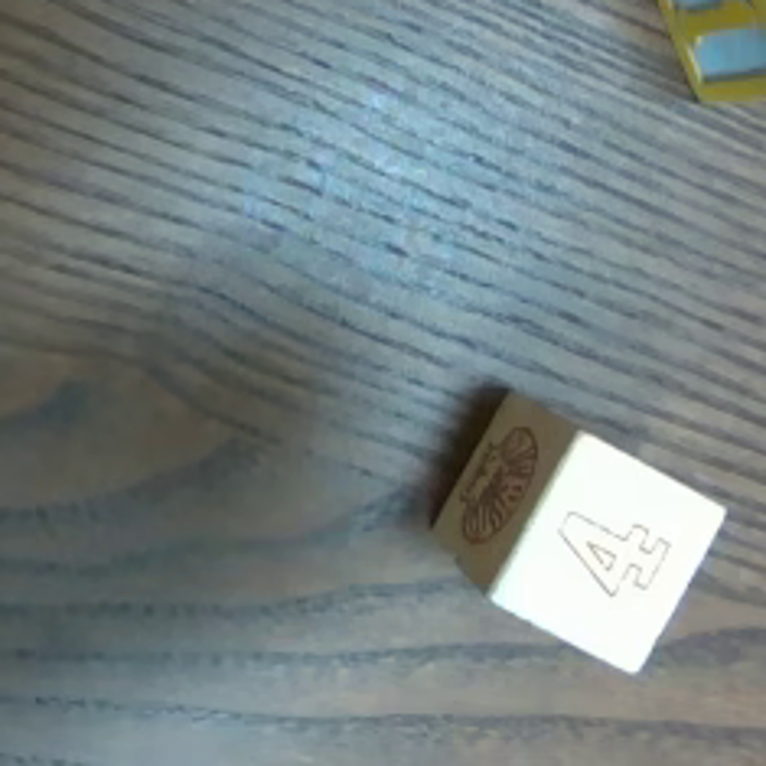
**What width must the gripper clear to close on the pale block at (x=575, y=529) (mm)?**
38 mm

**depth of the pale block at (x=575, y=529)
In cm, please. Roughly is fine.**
16 cm

